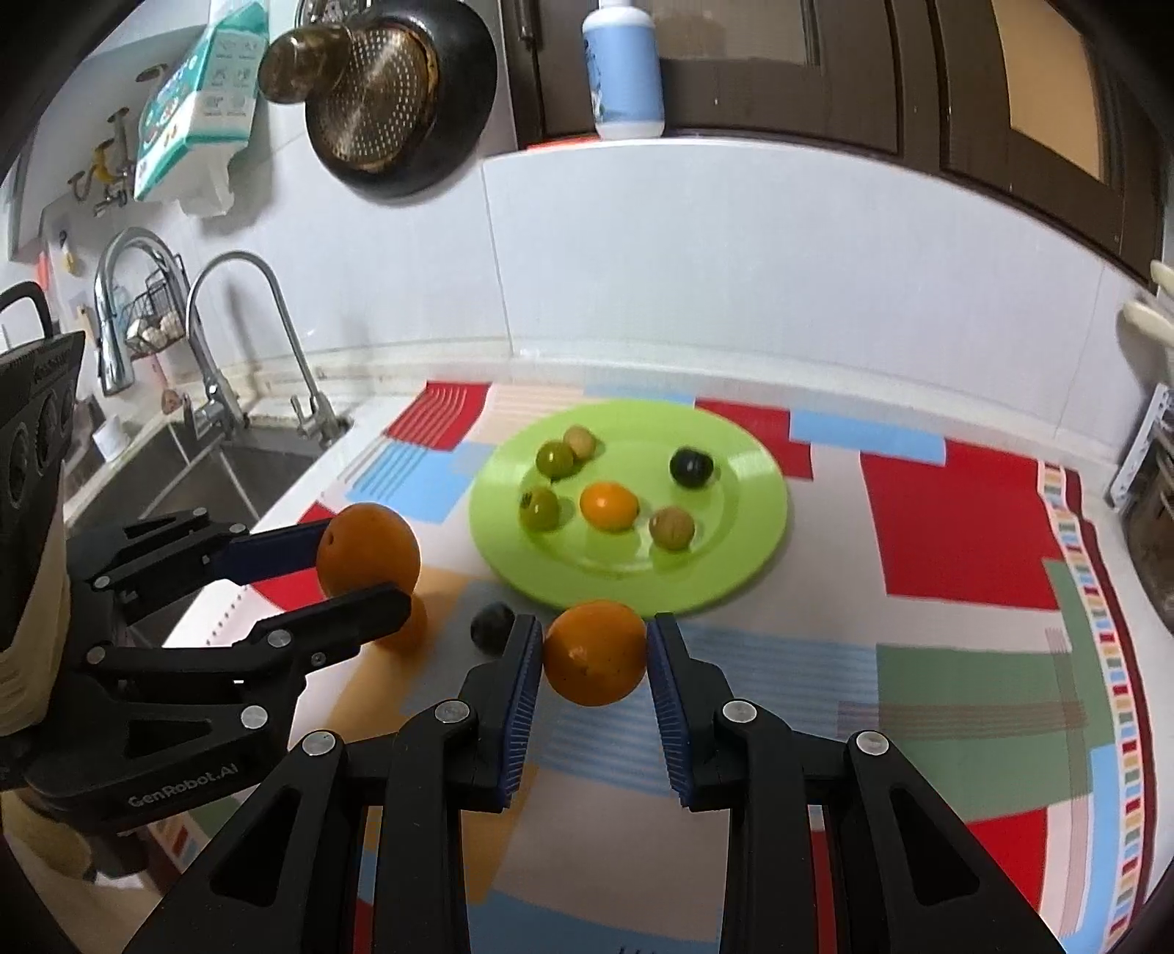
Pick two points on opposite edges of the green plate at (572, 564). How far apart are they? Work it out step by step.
Physical size ≈ 21.2 cm
Opposite edges: (471, 491), (786, 521)
Size in the image = √((786 - 471)² + (521 - 491)²) = 316 px
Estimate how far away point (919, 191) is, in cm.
20.9
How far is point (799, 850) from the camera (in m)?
0.044
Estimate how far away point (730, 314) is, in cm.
34.1
